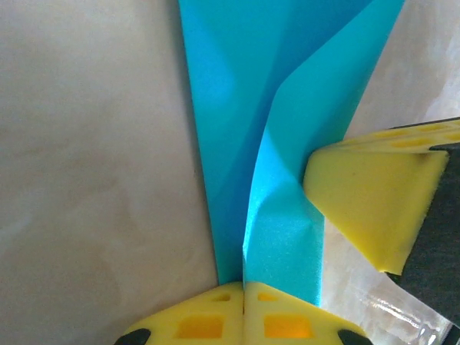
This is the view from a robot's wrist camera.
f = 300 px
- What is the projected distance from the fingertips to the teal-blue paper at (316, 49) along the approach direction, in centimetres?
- Approximately 2.8 centimetres.
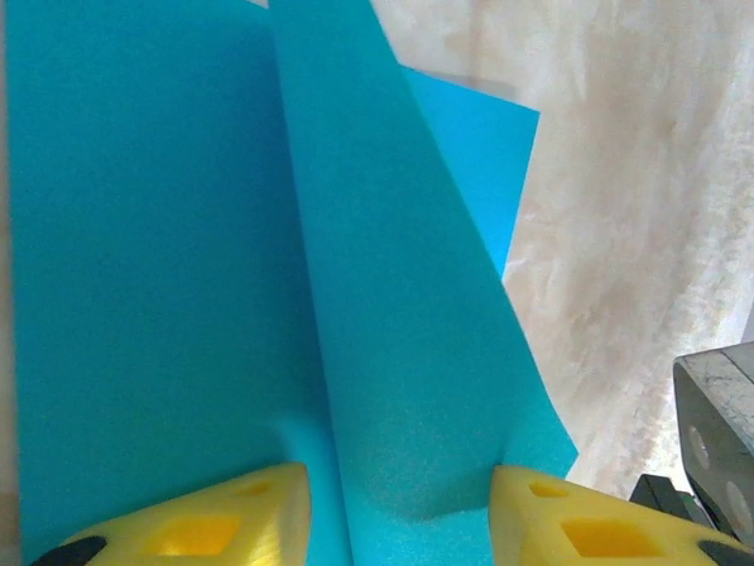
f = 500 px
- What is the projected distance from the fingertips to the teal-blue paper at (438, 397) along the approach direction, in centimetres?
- Approximately 0.6 centimetres.
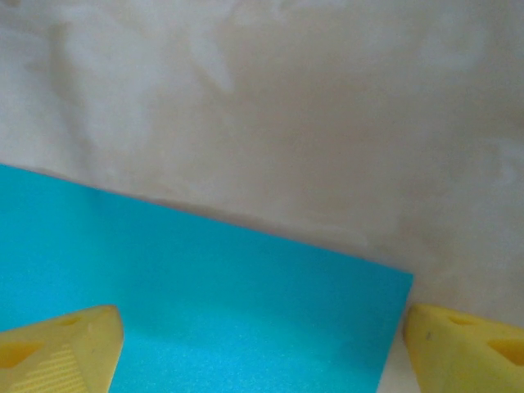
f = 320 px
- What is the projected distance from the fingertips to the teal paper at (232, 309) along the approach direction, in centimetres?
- Approximately 0.6 centimetres.
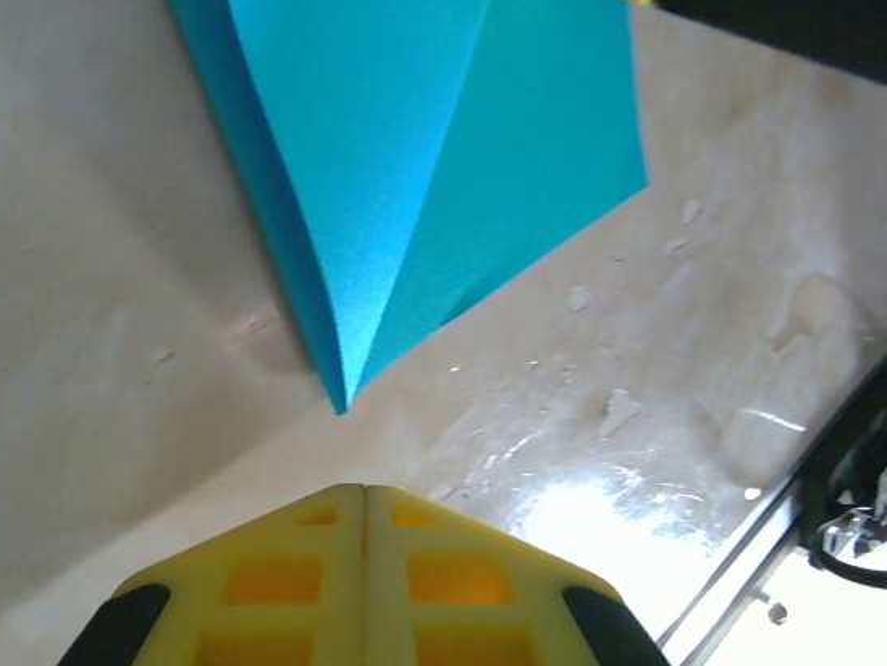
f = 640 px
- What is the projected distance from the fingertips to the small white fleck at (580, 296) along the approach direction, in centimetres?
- Approximately 6.5 centimetres.
